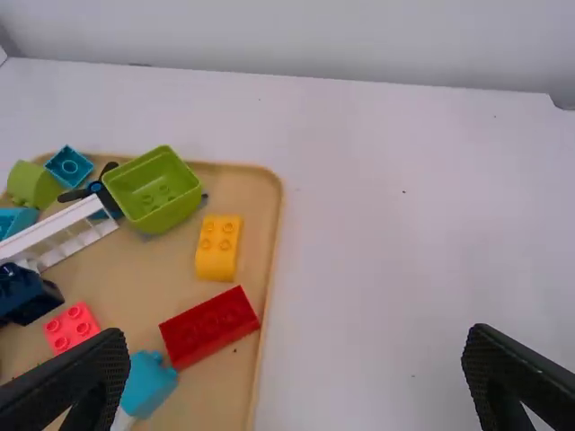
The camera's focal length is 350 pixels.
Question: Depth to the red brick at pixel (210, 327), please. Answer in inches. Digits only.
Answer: 9.8

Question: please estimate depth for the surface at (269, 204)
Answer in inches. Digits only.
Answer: 13.4

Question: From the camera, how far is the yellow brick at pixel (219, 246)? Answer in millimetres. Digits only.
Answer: 288

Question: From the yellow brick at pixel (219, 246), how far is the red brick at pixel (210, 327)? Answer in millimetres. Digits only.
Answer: 67

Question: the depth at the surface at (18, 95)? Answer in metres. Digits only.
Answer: 0.438

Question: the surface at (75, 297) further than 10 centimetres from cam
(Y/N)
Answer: Y

